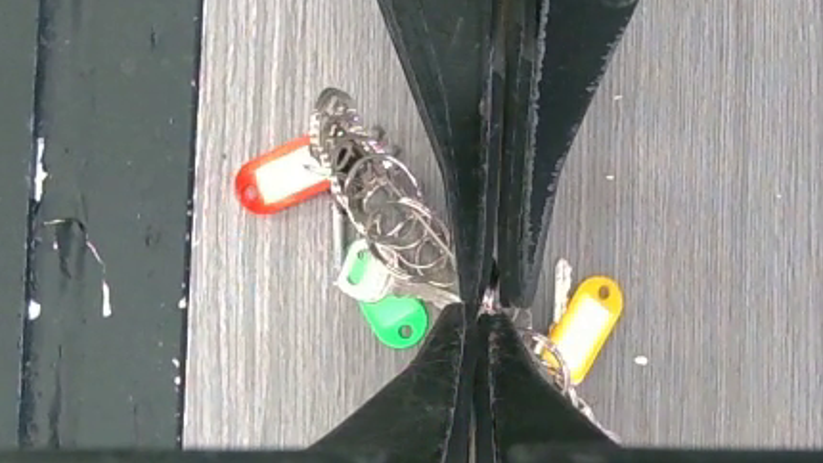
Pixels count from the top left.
How long is the red tag at 276,180, measured along its longest visible side? -> 3.3 cm
How long is the yellow tag at 594,308, measured along its longest visible side? -> 3.8 cm
How wide is the yellow tag at 594,308, so I know how far to open the claw? -> 2.0 cm
how wide would u say the red tag at 276,180 is -> 2.3 cm
How far off is the yellow tag at 594,308 from whoever took this picture? -> 31.1 cm
What is the depth value of the red tag at 276,180? -> 30.0 cm
